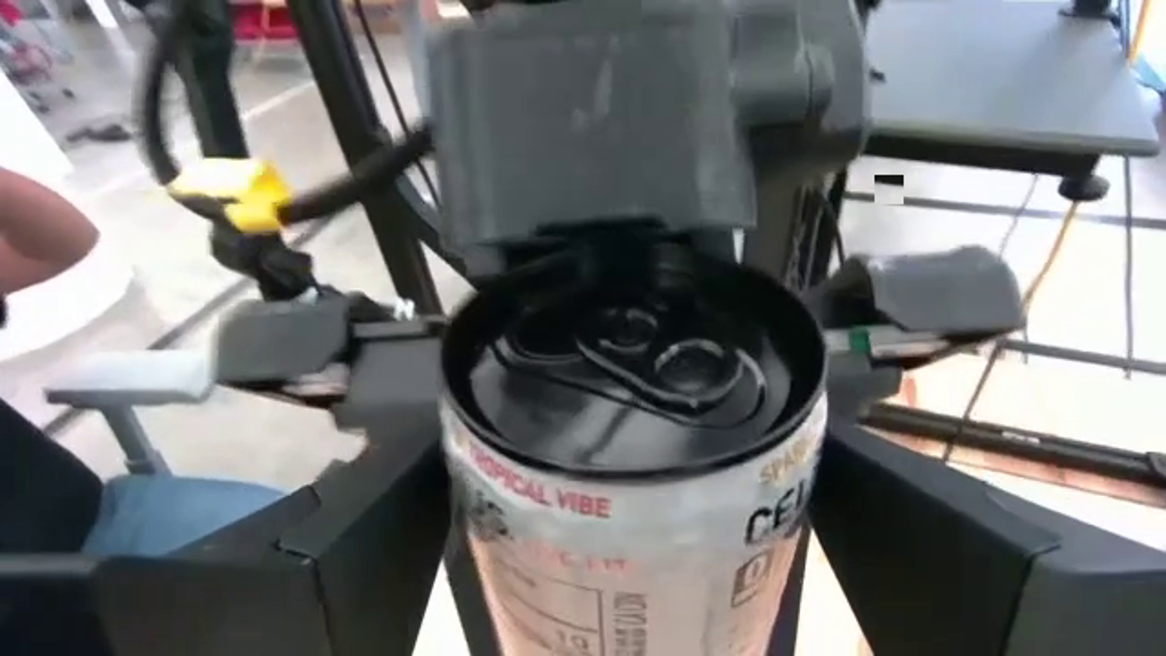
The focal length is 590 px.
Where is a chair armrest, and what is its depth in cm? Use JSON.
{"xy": [112, 381], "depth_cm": 74.4}
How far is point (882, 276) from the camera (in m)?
0.121
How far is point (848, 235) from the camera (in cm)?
234.4
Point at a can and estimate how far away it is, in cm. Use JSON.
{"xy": [633, 358], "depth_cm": 8.7}
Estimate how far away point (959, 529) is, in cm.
6.7
